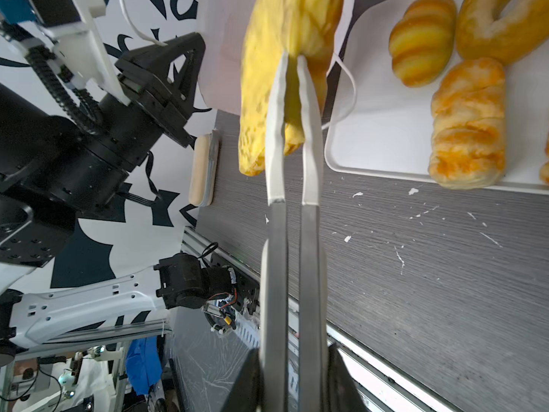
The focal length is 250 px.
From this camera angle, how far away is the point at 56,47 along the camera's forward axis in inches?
8.20

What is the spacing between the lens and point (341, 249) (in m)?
0.359

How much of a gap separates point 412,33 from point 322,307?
0.308 m

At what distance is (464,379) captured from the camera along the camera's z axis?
0.229 meters

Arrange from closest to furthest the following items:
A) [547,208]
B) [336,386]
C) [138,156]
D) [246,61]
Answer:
[336,386] < [246,61] < [547,208] < [138,156]

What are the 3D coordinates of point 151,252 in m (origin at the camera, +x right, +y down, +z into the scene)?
(-0.354, 0.129, 0.764)

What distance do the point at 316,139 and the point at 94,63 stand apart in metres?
0.220

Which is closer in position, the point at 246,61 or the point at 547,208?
the point at 246,61

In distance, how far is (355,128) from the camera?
364mm

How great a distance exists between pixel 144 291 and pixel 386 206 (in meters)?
0.397

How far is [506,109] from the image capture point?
0.232 metres

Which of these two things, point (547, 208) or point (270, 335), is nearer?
point (270, 335)

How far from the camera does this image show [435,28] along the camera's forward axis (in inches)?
10.24

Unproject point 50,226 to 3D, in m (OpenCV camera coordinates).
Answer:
(-0.225, 0.020, 0.274)

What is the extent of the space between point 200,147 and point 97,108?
0.428 metres

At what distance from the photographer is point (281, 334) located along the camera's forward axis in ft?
0.270

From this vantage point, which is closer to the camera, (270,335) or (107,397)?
(270,335)

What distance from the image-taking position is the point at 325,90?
13.2 cm

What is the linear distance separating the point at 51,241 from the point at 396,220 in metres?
0.390

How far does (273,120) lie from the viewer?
11.0 cm

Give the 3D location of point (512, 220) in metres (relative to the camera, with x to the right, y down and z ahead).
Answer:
(0.221, 0.012, 0.218)

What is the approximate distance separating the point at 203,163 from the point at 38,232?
1.369ft

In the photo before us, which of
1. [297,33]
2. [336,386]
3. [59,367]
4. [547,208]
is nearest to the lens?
[336,386]
